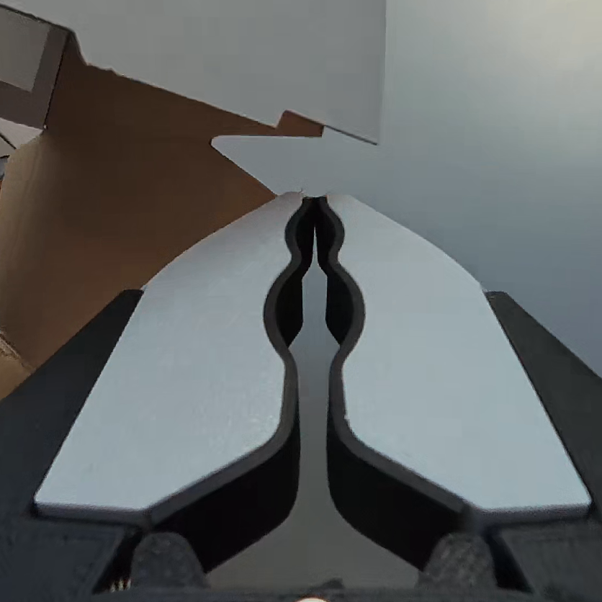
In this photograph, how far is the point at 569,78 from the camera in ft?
0.936

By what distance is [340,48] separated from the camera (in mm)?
122

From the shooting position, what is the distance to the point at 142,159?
0.181 m

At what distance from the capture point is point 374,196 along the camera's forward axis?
314 mm

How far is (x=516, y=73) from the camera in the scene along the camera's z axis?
0.311m
